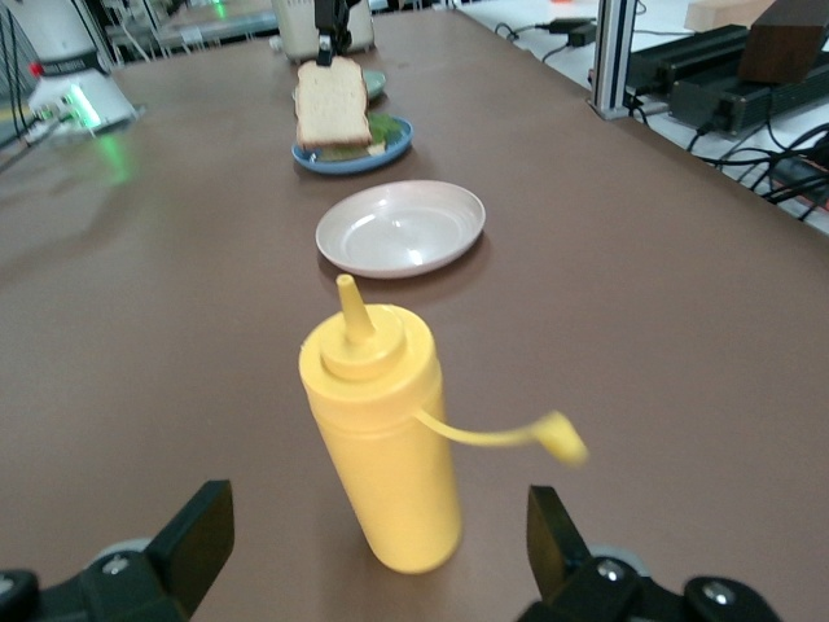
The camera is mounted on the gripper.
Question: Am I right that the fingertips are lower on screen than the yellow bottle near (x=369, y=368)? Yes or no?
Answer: Yes

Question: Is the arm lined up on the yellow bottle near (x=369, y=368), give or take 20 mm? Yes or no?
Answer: No

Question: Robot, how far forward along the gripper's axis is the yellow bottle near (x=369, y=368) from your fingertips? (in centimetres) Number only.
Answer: 4.4

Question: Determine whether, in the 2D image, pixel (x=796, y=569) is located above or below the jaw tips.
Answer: Below

